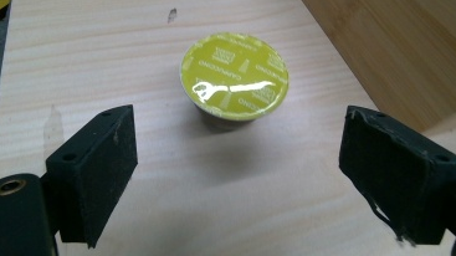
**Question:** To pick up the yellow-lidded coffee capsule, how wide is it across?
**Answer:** Around 48 mm across.

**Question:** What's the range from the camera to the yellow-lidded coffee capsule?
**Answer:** Roughly 121 mm.

